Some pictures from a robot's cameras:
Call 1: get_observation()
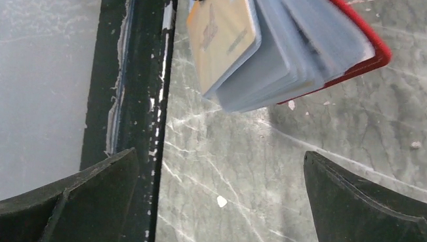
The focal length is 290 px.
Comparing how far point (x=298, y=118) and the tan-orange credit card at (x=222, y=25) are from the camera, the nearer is the tan-orange credit card at (x=222, y=25).
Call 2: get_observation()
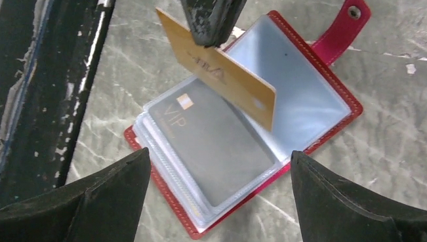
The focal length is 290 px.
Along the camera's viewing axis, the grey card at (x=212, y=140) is 20.2 cm out.
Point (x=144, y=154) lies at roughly 14.2 cm from the camera.
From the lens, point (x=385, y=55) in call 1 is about 12.8 cm away.
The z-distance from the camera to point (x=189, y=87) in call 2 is 21.5 cm.
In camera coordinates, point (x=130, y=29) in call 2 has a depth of 26.1 cm.
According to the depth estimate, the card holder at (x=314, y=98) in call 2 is 19.4 cm from the camera.
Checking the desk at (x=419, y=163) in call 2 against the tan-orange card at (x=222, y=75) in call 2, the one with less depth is the tan-orange card.
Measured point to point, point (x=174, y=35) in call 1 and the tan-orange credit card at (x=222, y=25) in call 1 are 18.9 cm apart.
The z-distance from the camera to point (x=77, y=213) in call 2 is 8.2 cm.
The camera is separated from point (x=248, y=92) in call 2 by 15.1 cm.
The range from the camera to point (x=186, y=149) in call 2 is 20.1 cm.
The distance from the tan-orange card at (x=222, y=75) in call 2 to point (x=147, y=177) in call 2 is 6.7 cm.
